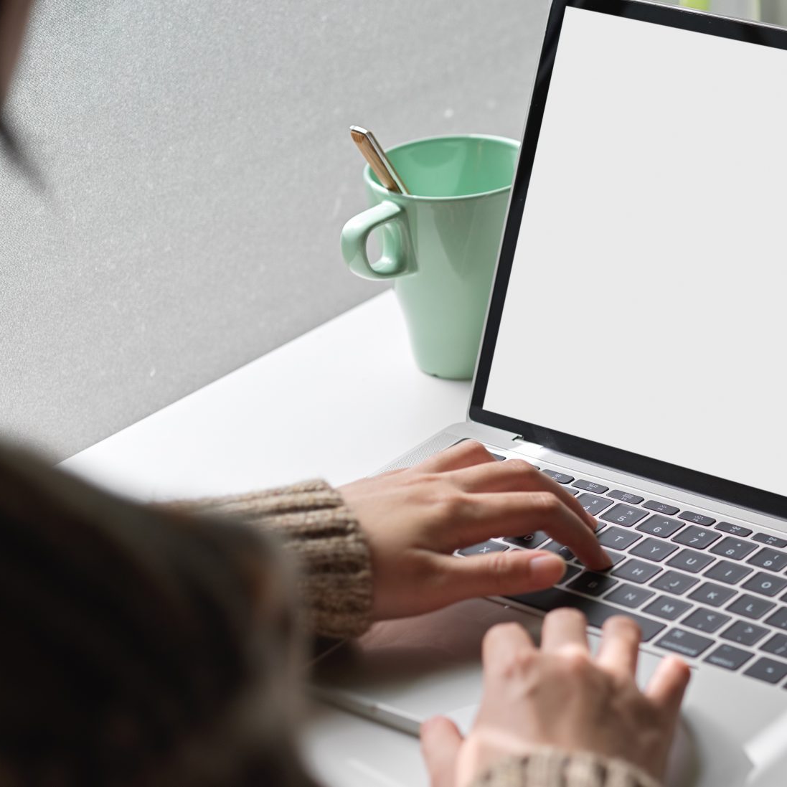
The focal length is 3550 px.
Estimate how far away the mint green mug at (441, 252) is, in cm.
152.9
